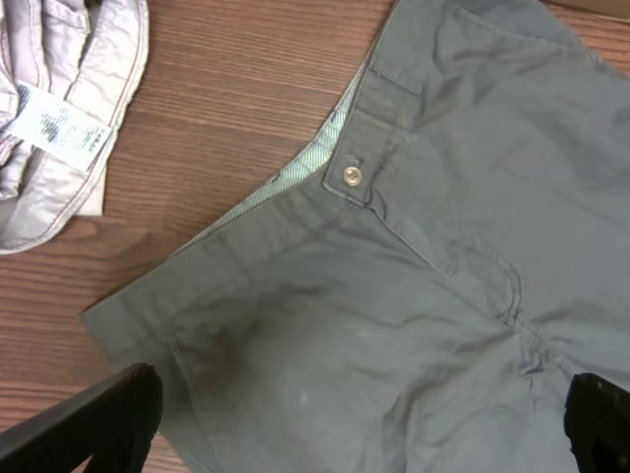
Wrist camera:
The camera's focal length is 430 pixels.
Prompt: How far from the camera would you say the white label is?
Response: 0.287 m

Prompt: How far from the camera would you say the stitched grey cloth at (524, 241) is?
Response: 0.385 m

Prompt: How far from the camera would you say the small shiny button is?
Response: 0.355 m

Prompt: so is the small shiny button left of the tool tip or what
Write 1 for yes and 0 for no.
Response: 1

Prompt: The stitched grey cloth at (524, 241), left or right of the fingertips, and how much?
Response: right by 0.143 m

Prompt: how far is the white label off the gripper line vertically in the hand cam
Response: up by 0.015 m

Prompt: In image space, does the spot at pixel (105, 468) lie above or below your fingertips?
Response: below

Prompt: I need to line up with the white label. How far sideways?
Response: left by 0.214 m

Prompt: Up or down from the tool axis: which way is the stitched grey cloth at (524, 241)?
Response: down

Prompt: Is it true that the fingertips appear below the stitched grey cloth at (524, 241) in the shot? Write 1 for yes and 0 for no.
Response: 1

